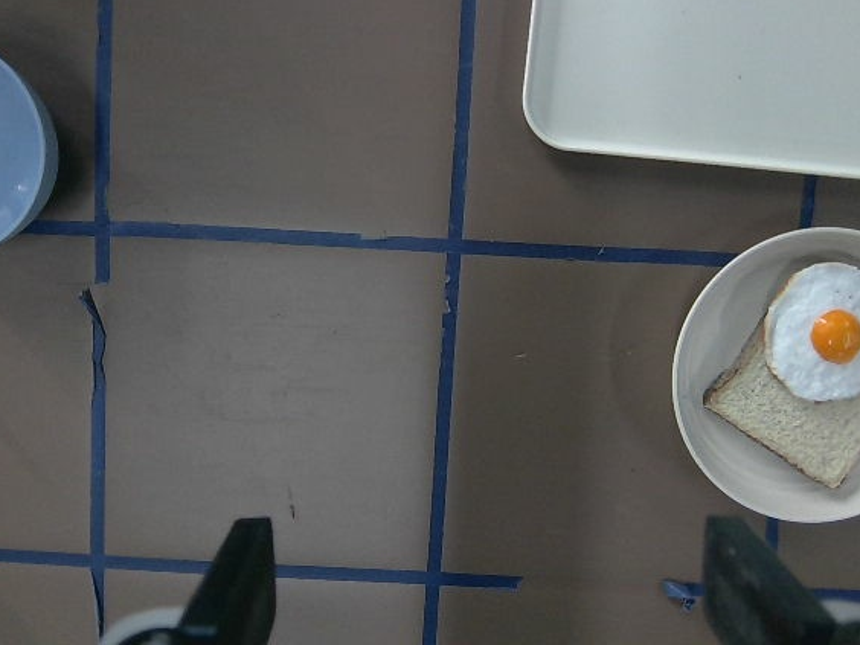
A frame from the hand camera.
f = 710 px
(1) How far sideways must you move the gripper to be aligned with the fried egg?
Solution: right: 24.8 cm
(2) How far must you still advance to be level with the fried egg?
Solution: about 30.3 cm
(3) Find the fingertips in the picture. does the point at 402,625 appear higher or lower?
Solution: lower
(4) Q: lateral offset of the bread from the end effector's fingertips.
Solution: right: 25.2 cm
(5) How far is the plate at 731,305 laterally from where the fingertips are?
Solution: right: 19.2 cm
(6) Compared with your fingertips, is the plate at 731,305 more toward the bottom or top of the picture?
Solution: top
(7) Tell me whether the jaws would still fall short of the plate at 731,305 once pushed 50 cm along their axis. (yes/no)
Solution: no
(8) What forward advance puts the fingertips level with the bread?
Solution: about 31.2 cm
